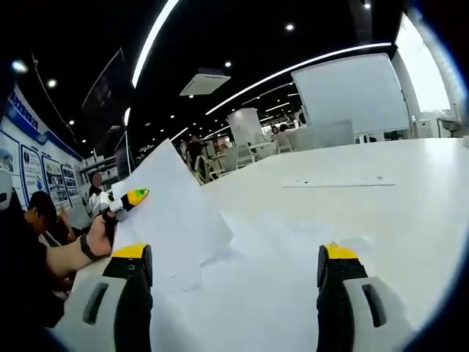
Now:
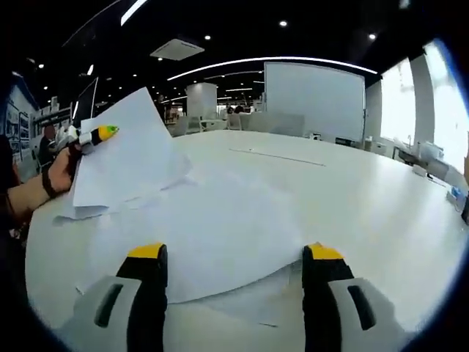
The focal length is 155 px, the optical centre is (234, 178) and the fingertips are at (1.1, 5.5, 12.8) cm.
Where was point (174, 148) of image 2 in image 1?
[209, 208]
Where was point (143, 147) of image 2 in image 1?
[177, 212]
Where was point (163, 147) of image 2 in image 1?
[197, 209]
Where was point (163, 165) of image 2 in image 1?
[200, 234]
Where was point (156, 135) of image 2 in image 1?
[188, 194]
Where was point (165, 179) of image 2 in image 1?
[205, 251]
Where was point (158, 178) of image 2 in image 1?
[197, 250]
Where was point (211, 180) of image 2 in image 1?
[259, 241]
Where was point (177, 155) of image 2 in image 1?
[214, 217]
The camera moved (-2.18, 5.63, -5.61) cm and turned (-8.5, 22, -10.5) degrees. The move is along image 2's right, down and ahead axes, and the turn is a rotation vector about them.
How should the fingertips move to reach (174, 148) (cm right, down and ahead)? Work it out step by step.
In image 1: (209, 208)
Lens distortion: too large to triangulate
Depth ≈ 26.9 cm
Right of the camera ≈ -11.3 cm
Down from the camera ≈ -5.5 cm
From the fingertips = (right, down, depth) − fingertips = (-11.3, -5.5, 26.9) − (1.1, 5.5, 12.8) = (-12.4, -11.0, 14.1) cm
Between the fingers? no
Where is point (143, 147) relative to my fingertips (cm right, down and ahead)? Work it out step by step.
In image 1: (177, 212)
Lens distortion: too large to triangulate
Depth ≈ 25.7 cm
Right of the camera ≈ -17.5 cm
Down from the camera ≈ -6.0 cm
From the fingertips = (right, down, depth) − fingertips = (-17.5, -6.0, 25.7) − (1.1, 5.5, 12.8) = (-18.6, -11.5, 12.9) cm
Between the fingers? no
